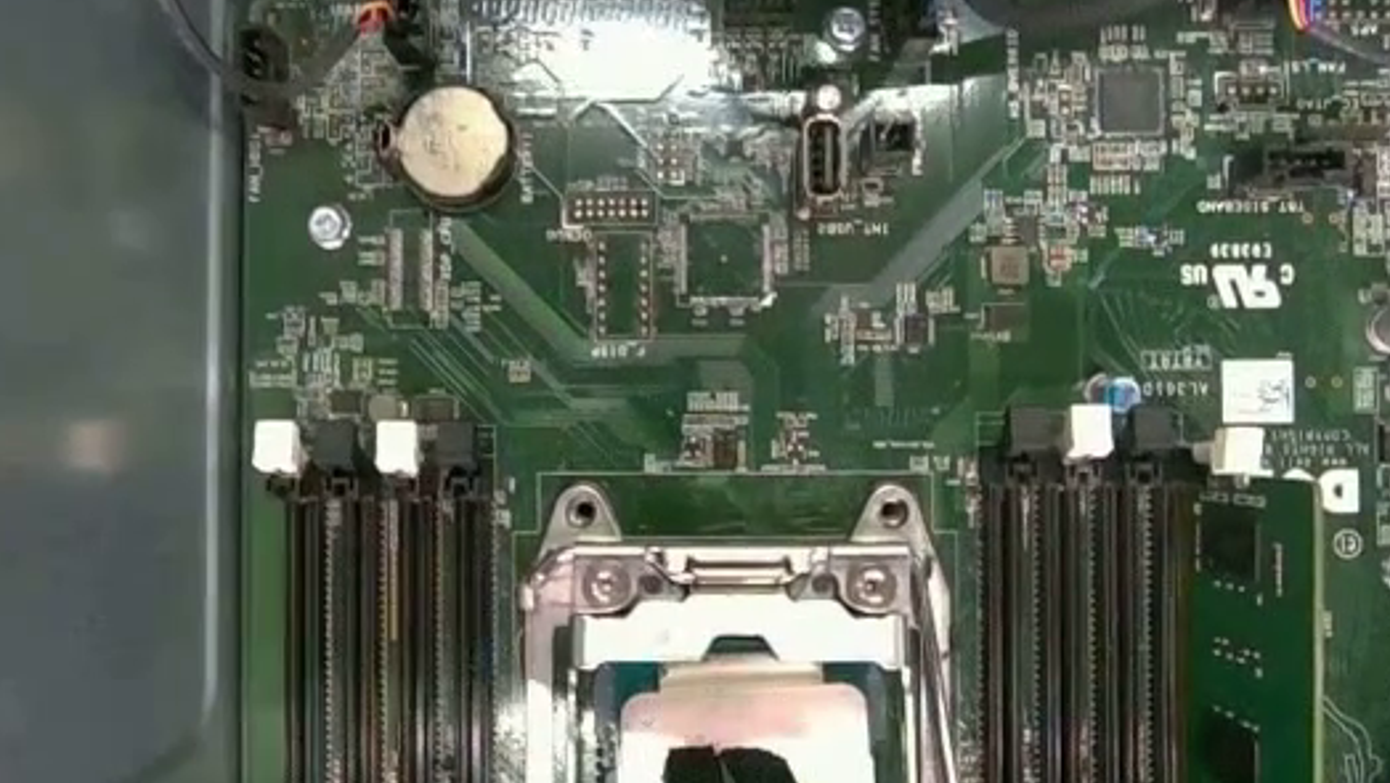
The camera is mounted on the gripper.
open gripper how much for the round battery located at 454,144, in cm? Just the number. 2.2
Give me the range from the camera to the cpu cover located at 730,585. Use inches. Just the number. 7.3
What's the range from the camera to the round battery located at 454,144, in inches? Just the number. 7.4
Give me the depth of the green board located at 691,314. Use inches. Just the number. 7.5
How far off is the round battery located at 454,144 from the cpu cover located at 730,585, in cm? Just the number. 9.2
